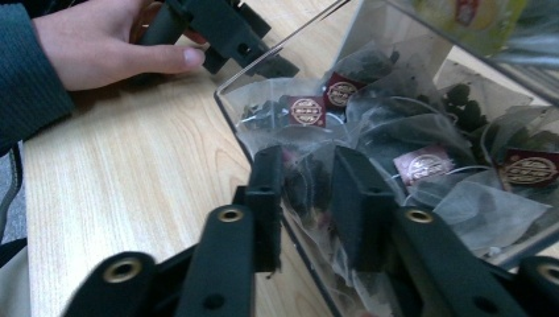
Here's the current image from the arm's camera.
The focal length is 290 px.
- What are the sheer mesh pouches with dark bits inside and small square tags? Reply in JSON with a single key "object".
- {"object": "tea bags"}
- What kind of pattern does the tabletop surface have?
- Light wood grain
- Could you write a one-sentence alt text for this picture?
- A black gripper reaches into a clear container of mesh tea bags with dark red tags, while a person's hand holds a black device on a wooden table.
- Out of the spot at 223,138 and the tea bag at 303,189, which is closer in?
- The tea bag at 303,189 sits closer.
